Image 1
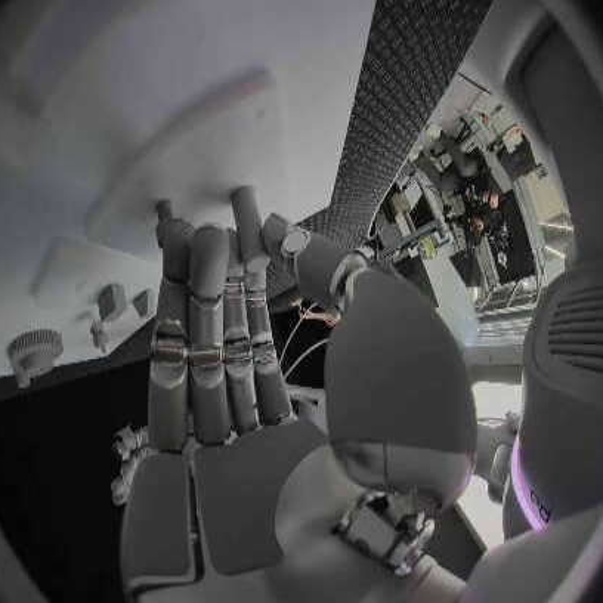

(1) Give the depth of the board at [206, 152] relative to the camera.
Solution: Approximately 8.0 cm.
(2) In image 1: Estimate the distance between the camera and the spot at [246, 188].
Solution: Approximately 11.7 cm.
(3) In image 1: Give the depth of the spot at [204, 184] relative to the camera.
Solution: Approximately 9.7 cm.
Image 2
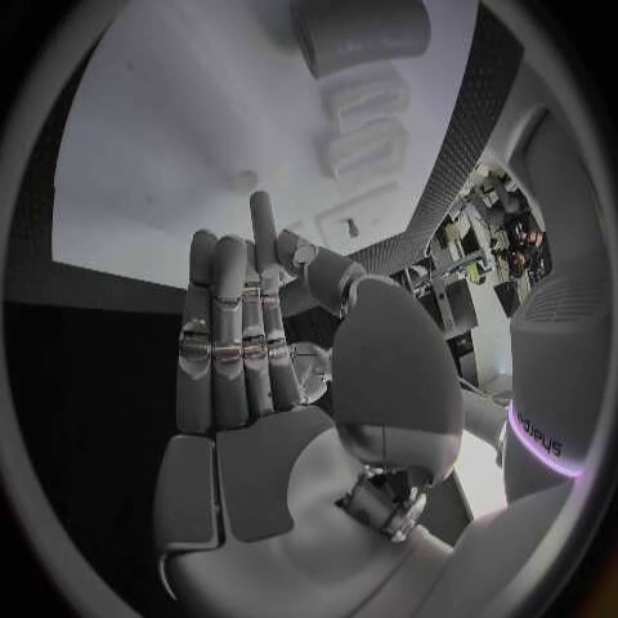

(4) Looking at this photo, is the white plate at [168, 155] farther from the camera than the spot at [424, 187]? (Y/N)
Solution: N.
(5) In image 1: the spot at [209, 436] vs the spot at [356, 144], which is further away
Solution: The spot at [356, 144].
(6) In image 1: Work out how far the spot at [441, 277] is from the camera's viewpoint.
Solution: Approximately 239.1 cm.
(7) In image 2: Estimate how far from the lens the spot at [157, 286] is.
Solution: Approximately 21.1 cm.
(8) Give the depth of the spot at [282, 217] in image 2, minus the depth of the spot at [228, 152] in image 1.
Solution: 9.6 cm.
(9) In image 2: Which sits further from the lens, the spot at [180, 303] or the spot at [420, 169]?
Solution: The spot at [180, 303].
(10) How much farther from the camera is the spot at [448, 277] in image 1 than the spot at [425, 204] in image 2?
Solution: 209.2 cm.
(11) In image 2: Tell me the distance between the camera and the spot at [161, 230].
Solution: Approximately 12.8 cm.
